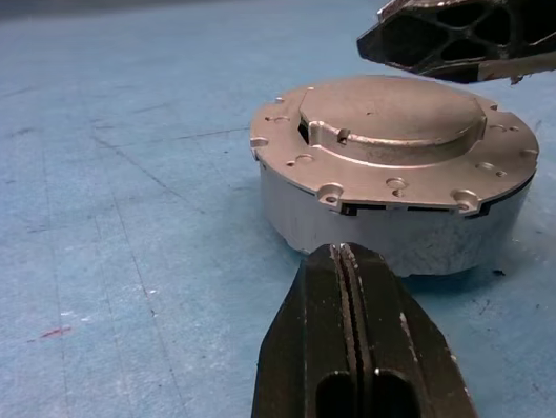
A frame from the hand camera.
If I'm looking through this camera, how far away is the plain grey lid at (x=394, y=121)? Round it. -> 13 centimeters
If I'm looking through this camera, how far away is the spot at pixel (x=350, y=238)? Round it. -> 12 centimeters
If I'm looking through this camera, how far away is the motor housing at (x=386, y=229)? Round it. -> 12 centimeters
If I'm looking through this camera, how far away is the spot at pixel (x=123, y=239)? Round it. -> 16 centimeters
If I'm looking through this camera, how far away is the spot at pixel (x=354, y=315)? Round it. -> 7 centimeters
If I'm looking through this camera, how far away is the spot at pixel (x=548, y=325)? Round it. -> 13 centimeters
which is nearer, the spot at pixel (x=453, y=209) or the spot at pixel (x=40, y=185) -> The spot at pixel (x=453, y=209)
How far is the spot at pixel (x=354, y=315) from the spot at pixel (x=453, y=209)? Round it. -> 6 centimeters
